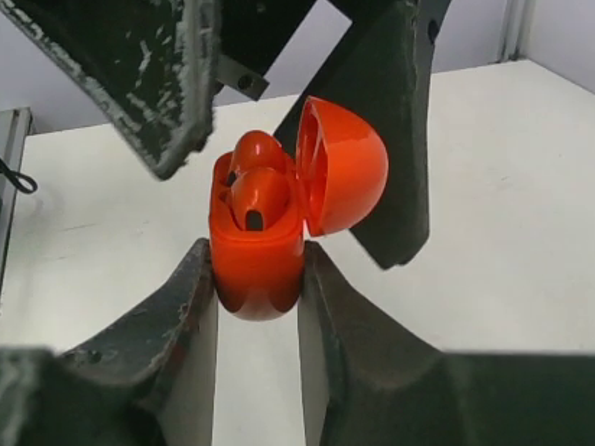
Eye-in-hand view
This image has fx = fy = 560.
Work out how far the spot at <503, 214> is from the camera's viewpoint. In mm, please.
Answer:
519 mm
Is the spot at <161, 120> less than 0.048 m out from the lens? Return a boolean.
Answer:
false
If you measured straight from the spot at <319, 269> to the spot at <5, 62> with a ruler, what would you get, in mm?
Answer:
696 mm
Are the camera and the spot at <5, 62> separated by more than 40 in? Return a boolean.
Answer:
false
